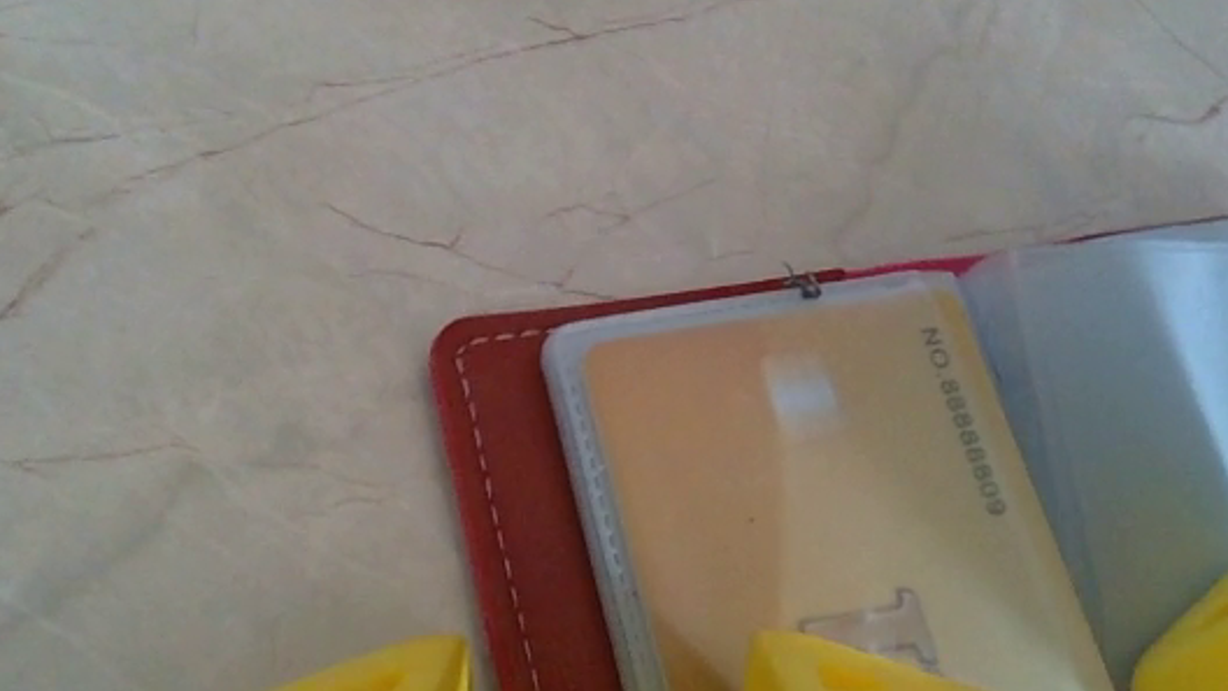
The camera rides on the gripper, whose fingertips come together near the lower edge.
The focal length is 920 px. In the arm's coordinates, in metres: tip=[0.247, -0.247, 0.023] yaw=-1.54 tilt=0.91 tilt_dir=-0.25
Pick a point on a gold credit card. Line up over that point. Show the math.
Gold credit card: at (850, 478)
Where the gripper would land: (595, 687)
Gap right in the image: about 0.029 m
Gap up in the image: about 0.023 m
Image right, in the arm's axes = (cos(yaw), sin(yaw)) = (cos(-1.54), sin(-1.54)) = (0.031, -1.000)
Image up, in the arm's axes = (-sin(yaw), cos(yaw)) = (1.000, 0.031)
Move = gap right * image right + gap up * image up = 0.029 * (0.031, -1.000) + 0.023 * (1.000, 0.031) = (0.024, -0.028) m
New position = tip + move = (0.247, -0.247) + (0.024, -0.028) = (0.271, -0.275) m
Distance to move = sqrt(0.024^2 + (-0.028)^2) = 0.037 m
Lined up before the move (within 0.02 m)? 0.037 >= 0.02, so no
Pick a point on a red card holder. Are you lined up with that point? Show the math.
Red card holder: at (496, 545)
Where the gripper would land: (595, 687)
Gap right in the image: about -0.011 m
Gap up in the image: about 0.015 m
Image right, in the arm's axes = (cos(yaw), sin(yaw)) = (cos(-1.54), sin(-1.54)) = (0.031, -1.000)
Image up, in the arm's axes = (-sin(yaw), cos(yaw)) = (1.000, 0.031)
Move = gap right * image right + gap up * image up = -0.011 * (0.031, -1.000) + 0.015 * (1.000, 0.031) = (0.015, 0.011) m
New position = tip + move = (0.247, -0.247) + (0.015, 0.011) = (0.262, -0.236) m
Distance to move = sqrt(0.015^2 + 0.011^2) = 0.019 m
Lined up (within 0.02 m)? 0.019 < 0.02, so yes
